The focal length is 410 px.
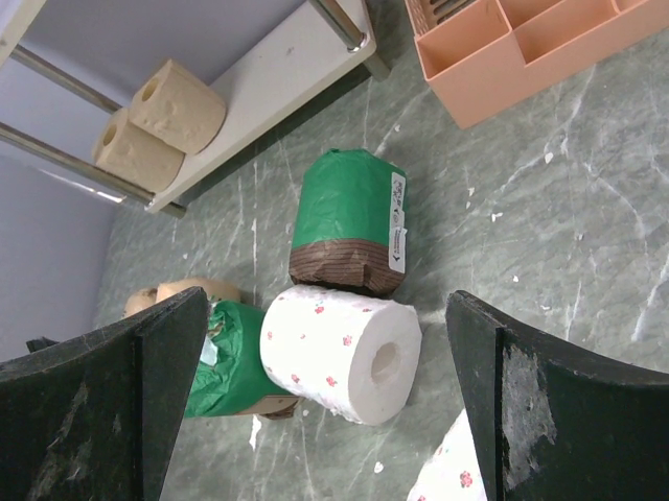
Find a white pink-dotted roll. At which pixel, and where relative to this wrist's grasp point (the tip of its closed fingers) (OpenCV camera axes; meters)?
(340, 350), offset (0.001, 0.066, 0.181)

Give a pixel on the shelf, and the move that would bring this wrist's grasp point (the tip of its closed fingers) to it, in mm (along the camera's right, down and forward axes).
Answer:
(261, 73), offset (-125, -295, 503)

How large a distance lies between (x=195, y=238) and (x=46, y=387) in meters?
0.69

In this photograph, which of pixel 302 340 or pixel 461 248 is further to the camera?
pixel 461 248

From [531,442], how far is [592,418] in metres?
0.02

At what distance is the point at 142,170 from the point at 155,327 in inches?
25.91

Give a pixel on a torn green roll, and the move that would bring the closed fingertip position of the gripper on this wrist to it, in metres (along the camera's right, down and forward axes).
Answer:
(225, 360), offset (-0.109, 0.091, 0.241)

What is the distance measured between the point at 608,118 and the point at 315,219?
284 mm

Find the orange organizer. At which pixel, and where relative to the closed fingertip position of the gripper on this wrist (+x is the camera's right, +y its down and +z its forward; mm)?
[502, 52], offset (149, -195, 223)

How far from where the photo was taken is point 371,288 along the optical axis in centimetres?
40.0

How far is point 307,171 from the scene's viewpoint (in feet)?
1.47

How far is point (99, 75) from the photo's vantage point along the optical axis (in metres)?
0.74

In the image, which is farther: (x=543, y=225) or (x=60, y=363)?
(x=543, y=225)

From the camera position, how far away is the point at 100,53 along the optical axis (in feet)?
2.31

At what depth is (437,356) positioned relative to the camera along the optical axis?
388 mm

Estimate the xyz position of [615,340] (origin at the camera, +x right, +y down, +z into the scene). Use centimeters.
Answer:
(20.7, 7.1, 30.8)

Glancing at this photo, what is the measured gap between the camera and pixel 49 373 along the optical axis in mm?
71

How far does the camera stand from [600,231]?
13.41 inches

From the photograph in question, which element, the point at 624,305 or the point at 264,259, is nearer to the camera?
the point at 624,305

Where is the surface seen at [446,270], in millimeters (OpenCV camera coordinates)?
(105, 23, 413)

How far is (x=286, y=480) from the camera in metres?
0.44
